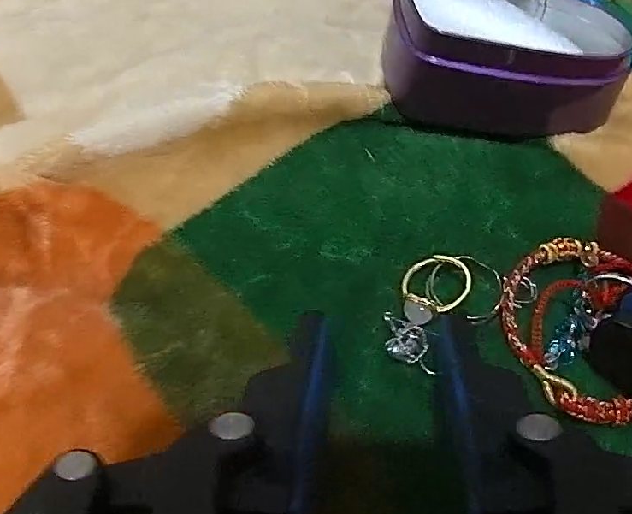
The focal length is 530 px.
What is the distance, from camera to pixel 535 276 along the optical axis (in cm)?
14.5

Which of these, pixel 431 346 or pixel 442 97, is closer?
pixel 431 346

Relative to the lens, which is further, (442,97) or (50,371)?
(442,97)

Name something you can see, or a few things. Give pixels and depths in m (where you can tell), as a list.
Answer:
- small clear earring [406, 339]
- purple heart-shaped tin [496, 94]: 0.155 m
- patchwork blanket [26, 261]: 0.135 m

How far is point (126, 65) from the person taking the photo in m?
0.183

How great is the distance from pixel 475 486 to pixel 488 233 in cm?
9.5

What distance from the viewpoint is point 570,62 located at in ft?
0.487

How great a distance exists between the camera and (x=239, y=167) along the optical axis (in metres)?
0.158

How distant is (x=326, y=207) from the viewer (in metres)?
0.153

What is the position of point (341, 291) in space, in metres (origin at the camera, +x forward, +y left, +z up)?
(0.139, -0.007, -0.009)

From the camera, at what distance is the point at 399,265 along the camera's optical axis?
0.474ft

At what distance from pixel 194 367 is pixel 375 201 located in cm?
7.3

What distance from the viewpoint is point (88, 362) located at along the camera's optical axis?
4.15 inches

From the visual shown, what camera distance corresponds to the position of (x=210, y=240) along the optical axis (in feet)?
0.472

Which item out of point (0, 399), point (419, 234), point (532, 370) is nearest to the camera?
point (0, 399)

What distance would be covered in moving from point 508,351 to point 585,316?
0.028 meters

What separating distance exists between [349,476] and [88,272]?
0.279 feet

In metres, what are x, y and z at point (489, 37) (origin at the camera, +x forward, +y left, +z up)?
(0.181, -0.066, 0.084)
